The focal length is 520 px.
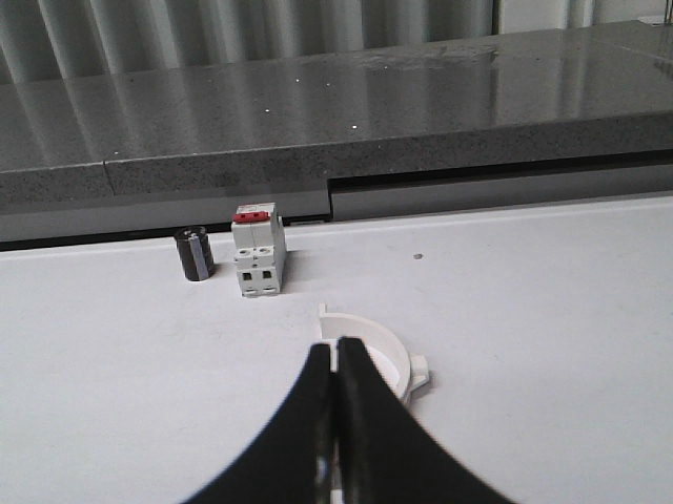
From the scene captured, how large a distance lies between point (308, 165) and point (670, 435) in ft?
1.228

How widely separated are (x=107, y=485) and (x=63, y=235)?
1.226 ft

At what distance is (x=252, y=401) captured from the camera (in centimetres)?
35.5

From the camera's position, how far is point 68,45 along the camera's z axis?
3.545 ft

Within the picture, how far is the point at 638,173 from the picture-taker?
0.554 meters

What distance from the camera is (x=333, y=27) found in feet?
3.498

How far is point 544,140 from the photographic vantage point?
518 millimetres

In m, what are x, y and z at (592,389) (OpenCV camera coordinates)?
(0.165, 0.095, 0.333)

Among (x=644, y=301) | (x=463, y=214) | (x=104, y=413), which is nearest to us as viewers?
(x=104, y=413)

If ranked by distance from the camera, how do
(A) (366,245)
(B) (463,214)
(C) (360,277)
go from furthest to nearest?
(B) (463,214) > (A) (366,245) > (C) (360,277)

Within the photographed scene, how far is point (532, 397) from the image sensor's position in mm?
332

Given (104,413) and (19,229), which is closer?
(104,413)

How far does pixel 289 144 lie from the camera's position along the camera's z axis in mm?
535

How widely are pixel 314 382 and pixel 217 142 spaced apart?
19.99 inches

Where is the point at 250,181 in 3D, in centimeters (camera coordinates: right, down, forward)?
(-8.7, -6.2, 54.7)

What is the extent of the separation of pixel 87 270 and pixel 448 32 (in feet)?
2.741

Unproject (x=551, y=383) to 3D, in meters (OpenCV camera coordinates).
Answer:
(0.142, 0.094, 0.340)

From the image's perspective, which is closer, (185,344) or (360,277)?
(185,344)

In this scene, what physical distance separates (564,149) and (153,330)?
16.80 inches

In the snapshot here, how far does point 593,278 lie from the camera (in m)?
0.437

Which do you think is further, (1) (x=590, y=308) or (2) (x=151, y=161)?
(2) (x=151, y=161)

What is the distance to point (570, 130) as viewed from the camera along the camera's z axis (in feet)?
1.683

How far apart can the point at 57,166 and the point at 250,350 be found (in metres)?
0.310
